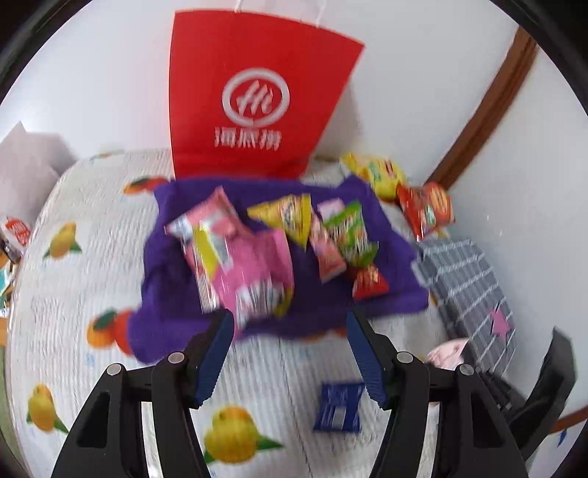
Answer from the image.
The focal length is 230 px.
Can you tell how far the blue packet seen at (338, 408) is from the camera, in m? Its depth is about 0.189 meters.
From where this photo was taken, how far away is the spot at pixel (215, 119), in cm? Somewhere near 24.7 centimeters.
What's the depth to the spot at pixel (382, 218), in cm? 34.7 centimeters or so.
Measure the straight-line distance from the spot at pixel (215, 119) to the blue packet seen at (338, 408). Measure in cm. They're about 37.2 centimeters apart.
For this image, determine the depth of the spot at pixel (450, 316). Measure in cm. Roughly 29.5 centimeters from the viewpoint.
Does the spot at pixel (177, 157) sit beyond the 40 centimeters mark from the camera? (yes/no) No.
